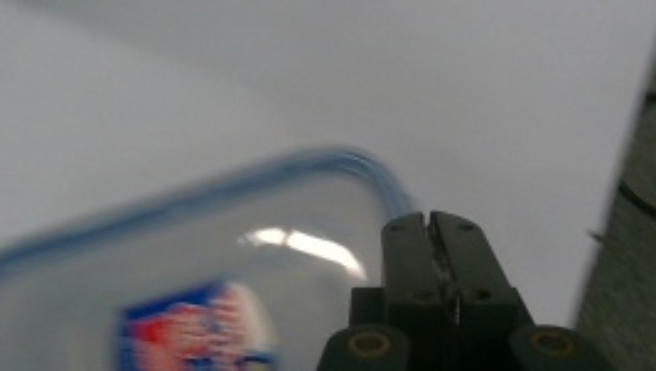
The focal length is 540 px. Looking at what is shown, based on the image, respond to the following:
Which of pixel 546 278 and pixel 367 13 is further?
pixel 367 13

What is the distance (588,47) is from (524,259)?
0.316 feet

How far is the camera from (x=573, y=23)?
224mm

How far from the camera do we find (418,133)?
211 mm

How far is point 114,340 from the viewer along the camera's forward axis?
0.190 m

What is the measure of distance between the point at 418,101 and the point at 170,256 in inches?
4.40

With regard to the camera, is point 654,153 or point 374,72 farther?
point 654,153

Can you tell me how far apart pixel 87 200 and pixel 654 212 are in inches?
38.81

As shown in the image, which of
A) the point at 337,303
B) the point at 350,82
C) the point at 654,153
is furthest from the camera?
the point at 654,153

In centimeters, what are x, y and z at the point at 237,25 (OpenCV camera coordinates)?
(-3.6, -6.4, 22.5)

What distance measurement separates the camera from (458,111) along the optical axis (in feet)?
0.700

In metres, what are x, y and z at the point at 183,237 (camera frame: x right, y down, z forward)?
(-0.052, 0.019, 0.201)

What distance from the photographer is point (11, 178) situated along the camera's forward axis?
0.209 meters

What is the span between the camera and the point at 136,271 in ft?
0.652

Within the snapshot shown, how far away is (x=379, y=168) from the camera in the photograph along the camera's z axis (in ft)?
0.680

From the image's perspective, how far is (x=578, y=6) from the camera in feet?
0.741

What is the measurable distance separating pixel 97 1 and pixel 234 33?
56mm

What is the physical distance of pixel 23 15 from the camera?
0.227 meters

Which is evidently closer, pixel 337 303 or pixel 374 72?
pixel 337 303

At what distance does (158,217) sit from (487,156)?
0.128 meters

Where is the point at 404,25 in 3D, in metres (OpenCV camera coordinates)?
(0.032, -0.065, 0.223)

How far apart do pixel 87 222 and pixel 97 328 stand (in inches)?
1.52

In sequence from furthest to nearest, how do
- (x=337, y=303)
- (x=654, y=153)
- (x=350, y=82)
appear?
1. (x=654, y=153)
2. (x=350, y=82)
3. (x=337, y=303)
